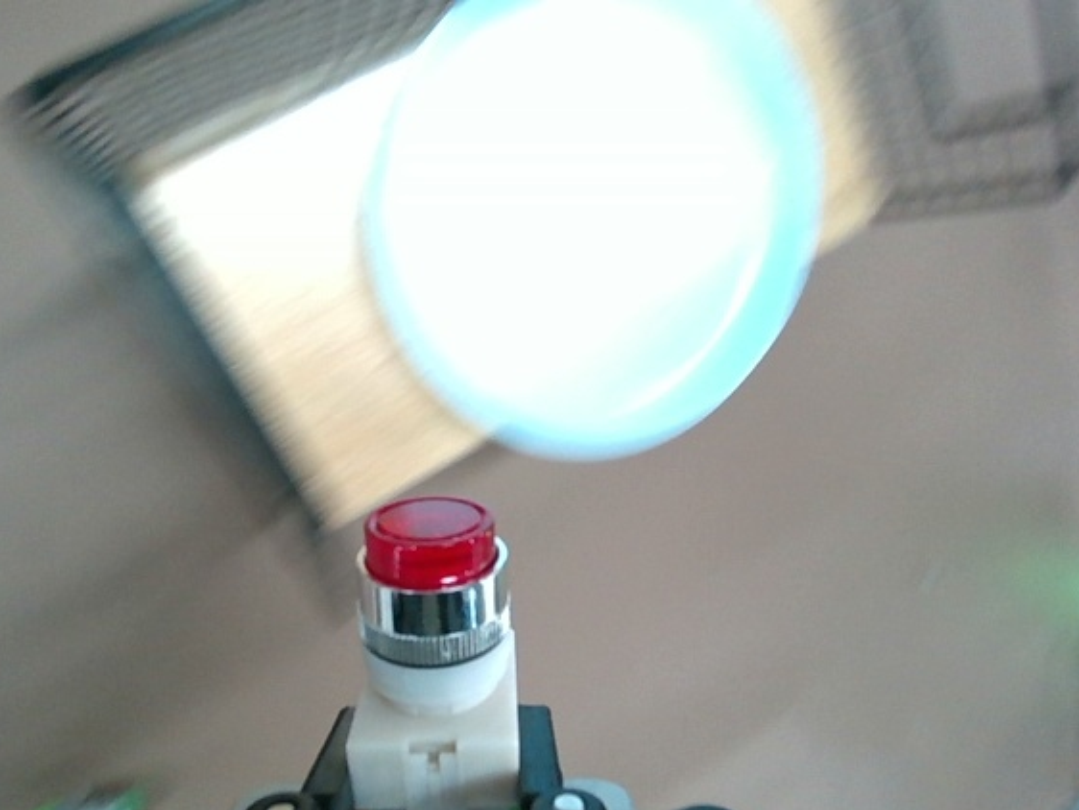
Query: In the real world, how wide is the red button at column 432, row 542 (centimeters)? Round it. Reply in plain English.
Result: In reality, the red button at column 432, row 542 is 2cm wide.
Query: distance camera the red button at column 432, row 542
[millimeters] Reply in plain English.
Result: The estimated depth of the red button at column 432, row 542 from the camera is 126mm.
